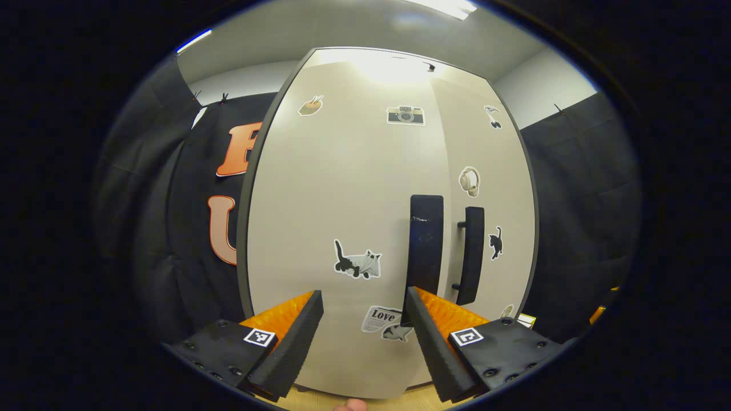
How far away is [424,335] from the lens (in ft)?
0.273

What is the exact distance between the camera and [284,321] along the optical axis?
8.8 cm

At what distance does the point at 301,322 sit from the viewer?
0.091 m

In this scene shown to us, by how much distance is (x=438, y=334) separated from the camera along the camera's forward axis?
0.073 metres

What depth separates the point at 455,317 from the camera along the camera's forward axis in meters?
0.088
